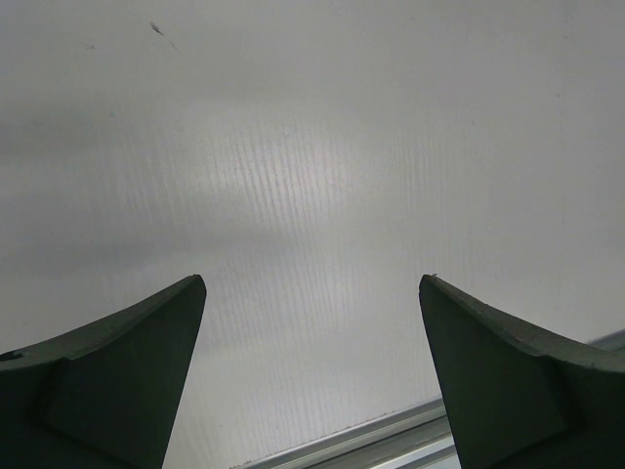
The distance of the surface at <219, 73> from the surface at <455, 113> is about 0.16 m.
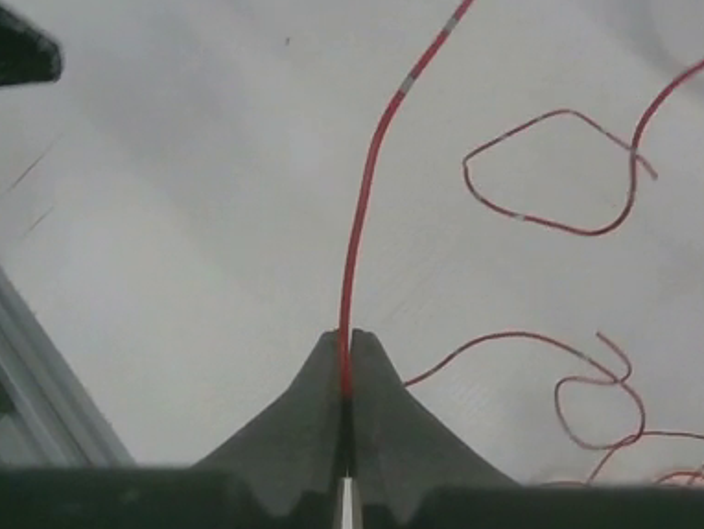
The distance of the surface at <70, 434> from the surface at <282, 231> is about 0.20 m.
